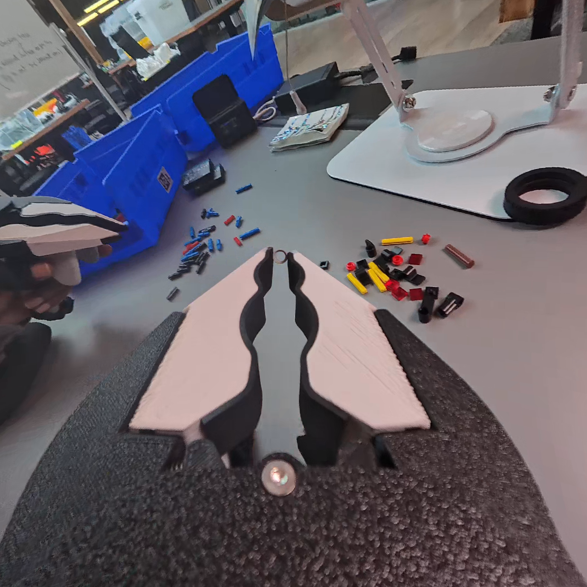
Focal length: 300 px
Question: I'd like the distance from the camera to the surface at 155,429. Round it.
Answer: 0.06 m.

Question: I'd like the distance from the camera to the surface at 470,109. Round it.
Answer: 0.29 m.

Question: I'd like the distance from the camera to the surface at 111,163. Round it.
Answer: 0.58 m.

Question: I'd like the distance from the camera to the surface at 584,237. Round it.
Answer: 0.19 m.

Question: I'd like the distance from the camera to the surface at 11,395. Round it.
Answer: 0.30 m.

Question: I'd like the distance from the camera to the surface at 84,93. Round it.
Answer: 2.59 m.

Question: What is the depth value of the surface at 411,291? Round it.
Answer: 0.21 m.

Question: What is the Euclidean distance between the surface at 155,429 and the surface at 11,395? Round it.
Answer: 0.36 m.

